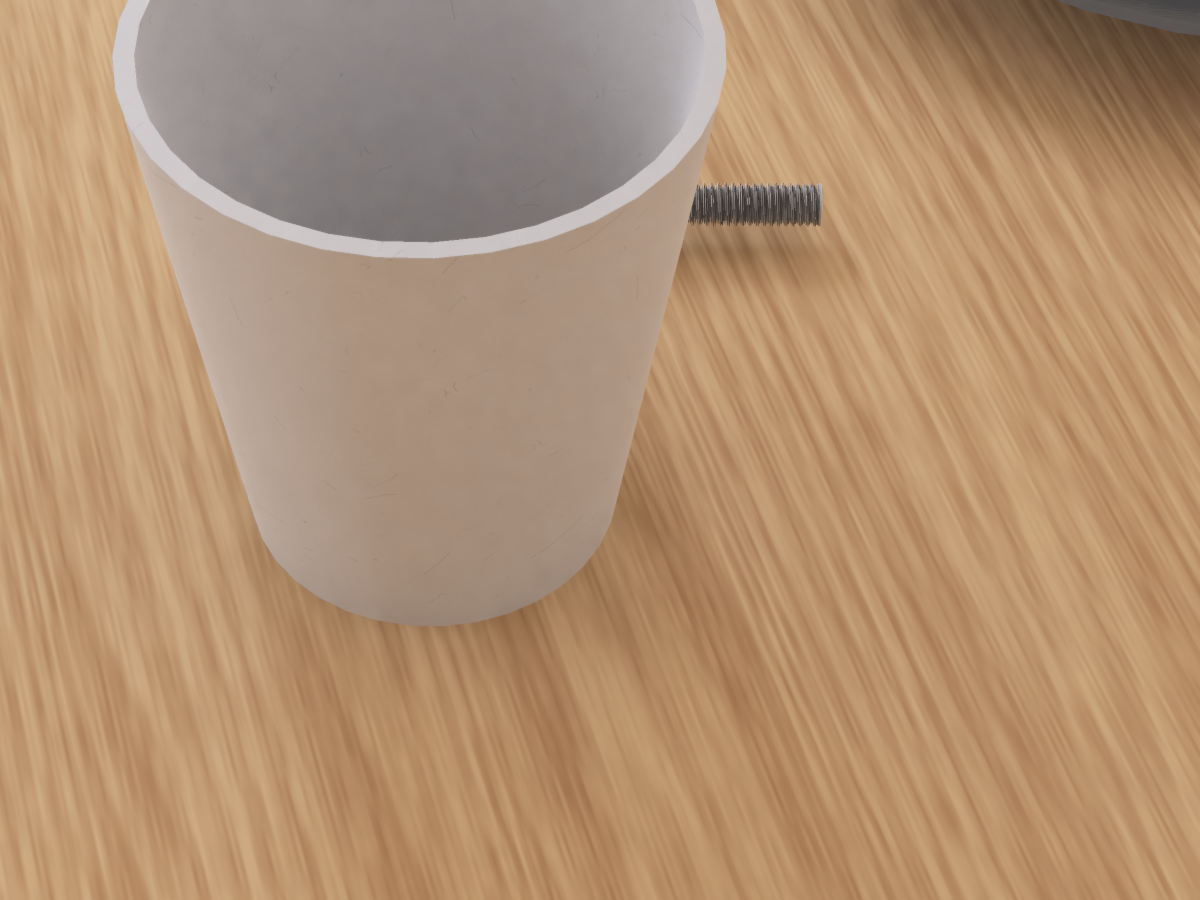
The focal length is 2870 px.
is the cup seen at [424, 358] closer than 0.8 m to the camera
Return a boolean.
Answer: True
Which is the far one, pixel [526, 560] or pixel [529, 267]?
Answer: Pixel [526, 560].
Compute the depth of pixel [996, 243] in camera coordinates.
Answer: 0.514 m.
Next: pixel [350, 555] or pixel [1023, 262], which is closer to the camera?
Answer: Pixel [350, 555].
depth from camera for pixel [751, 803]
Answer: 0.432 m.
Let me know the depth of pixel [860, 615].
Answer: 0.456 m.
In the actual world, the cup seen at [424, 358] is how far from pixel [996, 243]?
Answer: 0.156 m.
